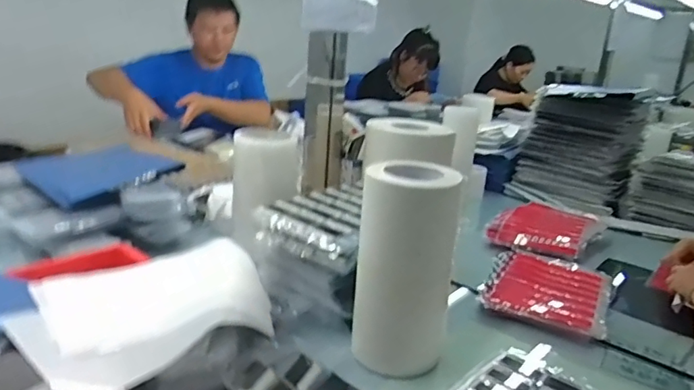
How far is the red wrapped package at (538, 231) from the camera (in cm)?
127.1
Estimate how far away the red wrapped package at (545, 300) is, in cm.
96.6
